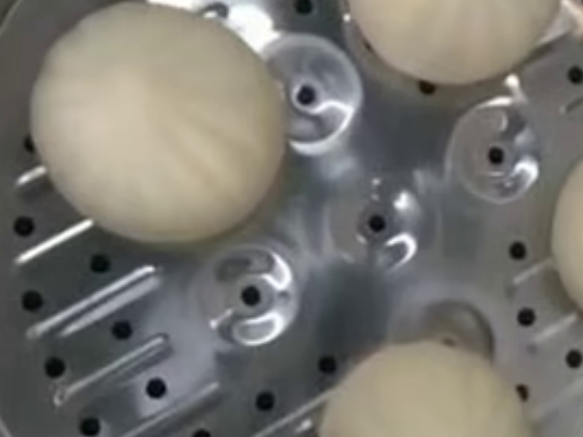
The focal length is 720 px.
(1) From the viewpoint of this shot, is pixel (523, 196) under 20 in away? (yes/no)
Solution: Yes.
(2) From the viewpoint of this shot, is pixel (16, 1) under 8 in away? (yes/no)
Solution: No.
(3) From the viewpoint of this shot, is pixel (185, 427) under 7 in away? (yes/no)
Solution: No.
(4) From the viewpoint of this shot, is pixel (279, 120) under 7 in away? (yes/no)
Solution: No.
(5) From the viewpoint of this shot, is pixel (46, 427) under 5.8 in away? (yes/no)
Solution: No.
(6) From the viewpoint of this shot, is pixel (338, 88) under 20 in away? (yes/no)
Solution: Yes.
